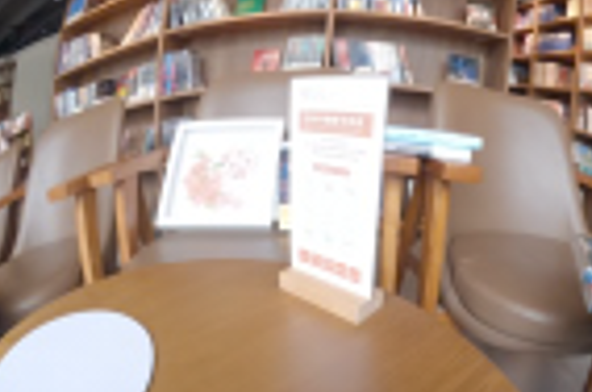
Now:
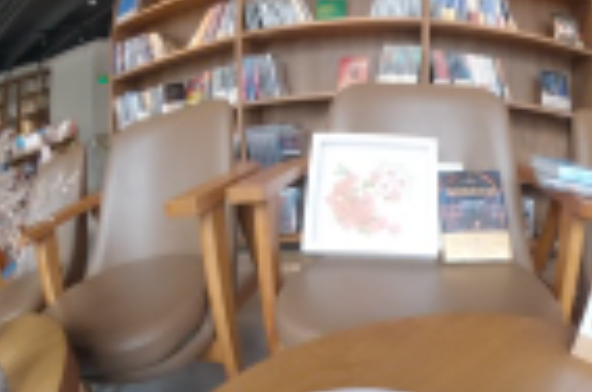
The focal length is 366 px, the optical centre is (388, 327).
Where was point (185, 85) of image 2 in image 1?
[116, 81]
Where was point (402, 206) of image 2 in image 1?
[246, 182]
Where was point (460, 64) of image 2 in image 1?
[362, 52]
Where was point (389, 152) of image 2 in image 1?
[240, 133]
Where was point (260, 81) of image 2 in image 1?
[176, 75]
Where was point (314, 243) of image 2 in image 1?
[168, 219]
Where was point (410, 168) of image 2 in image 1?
[257, 148]
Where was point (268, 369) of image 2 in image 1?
[59, 302]
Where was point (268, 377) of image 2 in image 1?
[55, 307]
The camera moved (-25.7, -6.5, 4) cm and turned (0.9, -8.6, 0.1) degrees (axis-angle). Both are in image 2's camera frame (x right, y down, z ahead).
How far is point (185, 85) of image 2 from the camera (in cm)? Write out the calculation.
In image 1: (116, 81)
Lens distortion: too large to triangulate
Depth ≈ 144.7 cm
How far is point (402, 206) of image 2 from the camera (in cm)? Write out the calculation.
In image 1: (246, 182)
Lens distortion: too large to triangulate
Depth ≈ 79.3 cm
